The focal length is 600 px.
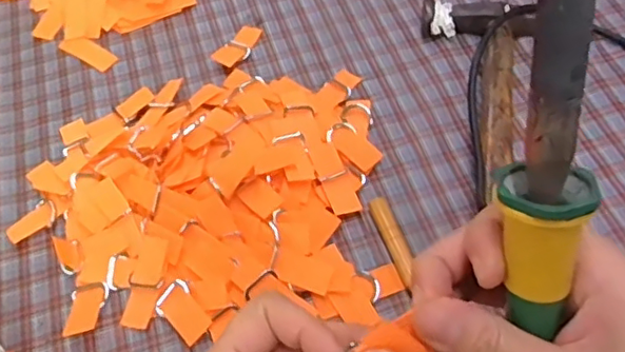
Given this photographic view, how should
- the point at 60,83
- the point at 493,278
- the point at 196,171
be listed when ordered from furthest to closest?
the point at 60,83
the point at 196,171
the point at 493,278

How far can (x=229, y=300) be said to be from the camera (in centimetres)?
38.6

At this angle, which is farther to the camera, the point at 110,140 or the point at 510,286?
the point at 110,140

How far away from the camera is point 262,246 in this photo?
40.2 centimetres

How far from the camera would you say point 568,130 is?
7.47 inches

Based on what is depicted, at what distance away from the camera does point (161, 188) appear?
413mm

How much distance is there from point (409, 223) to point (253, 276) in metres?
0.116

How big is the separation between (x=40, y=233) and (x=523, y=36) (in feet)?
1.349

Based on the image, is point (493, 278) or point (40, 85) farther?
point (40, 85)

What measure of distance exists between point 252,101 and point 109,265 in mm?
162

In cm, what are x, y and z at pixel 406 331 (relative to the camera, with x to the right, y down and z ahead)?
(3.4, 5.7, 22.9)

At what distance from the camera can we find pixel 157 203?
16.19 inches

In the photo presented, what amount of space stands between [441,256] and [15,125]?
39.1cm

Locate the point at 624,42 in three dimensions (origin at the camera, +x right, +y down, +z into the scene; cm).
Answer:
(25.4, -11.1, 50.4)

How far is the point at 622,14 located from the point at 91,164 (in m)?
0.457

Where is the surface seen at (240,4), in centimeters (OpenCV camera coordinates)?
(-6.9, -16.2, 55.7)

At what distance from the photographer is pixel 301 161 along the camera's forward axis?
0.434m

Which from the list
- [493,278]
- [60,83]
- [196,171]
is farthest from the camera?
[60,83]

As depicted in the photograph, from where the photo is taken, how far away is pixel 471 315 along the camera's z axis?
224 millimetres

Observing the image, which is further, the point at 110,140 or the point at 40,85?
the point at 40,85

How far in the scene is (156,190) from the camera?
1.356 feet

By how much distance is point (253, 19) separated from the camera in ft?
1.791

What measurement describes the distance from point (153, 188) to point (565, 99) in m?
0.302
